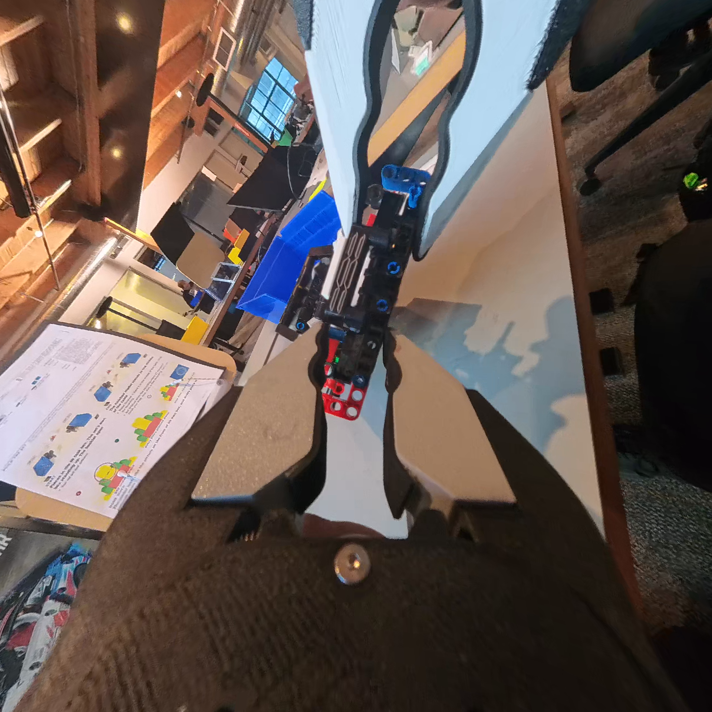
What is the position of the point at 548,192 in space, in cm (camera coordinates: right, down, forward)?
(15.8, -13.5, 24.6)

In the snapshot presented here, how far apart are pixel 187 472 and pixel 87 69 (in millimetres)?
5928

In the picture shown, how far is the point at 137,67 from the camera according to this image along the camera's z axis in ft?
11.750

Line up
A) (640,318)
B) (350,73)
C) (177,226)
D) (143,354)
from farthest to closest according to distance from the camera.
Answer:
(177,226)
(143,354)
(640,318)
(350,73)

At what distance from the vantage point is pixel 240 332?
15.371 feet

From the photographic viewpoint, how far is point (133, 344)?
60.3 centimetres

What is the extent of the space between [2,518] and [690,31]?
1616 mm

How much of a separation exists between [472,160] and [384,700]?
13.5cm

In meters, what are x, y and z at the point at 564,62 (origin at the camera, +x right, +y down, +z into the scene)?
(0.975, -1.371, 1.397)

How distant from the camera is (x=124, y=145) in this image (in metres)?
4.536

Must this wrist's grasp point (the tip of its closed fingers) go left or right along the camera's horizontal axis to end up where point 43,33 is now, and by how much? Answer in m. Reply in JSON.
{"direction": "left", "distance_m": 3.537}

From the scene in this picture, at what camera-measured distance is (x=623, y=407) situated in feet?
2.267

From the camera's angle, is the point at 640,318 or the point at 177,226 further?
the point at 177,226

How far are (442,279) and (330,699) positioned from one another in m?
0.307

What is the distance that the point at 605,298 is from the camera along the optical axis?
812mm

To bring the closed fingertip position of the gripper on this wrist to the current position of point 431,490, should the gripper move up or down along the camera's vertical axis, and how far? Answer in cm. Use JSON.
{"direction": "down", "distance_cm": 4.5}

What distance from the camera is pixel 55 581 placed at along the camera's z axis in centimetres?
44.8

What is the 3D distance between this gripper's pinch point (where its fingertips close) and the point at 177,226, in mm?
2145

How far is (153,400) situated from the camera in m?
0.557

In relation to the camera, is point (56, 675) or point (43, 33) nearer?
point (56, 675)

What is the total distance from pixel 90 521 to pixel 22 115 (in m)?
5.759

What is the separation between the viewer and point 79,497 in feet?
1.530

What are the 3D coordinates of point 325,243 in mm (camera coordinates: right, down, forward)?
(-66, -247, 657)

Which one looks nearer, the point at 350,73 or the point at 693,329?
the point at 350,73

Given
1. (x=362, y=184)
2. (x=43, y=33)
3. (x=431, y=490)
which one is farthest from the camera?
(x=43, y=33)

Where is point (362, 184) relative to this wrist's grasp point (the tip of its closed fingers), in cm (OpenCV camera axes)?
(0.3, -5.3, -3.3)

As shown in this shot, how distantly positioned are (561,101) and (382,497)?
1876mm
